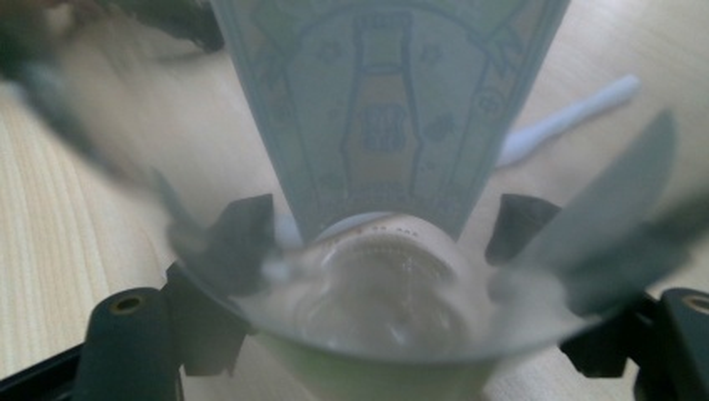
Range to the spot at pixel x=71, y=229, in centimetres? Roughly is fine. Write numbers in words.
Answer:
sixteen centimetres
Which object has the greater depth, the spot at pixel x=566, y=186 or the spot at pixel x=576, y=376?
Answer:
the spot at pixel x=566, y=186
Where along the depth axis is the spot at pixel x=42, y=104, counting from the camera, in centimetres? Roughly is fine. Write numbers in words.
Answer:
twenty-one centimetres
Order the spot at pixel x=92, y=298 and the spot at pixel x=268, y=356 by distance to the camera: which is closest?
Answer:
the spot at pixel x=268, y=356
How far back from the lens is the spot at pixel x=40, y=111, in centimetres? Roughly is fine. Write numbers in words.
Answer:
twenty-one centimetres
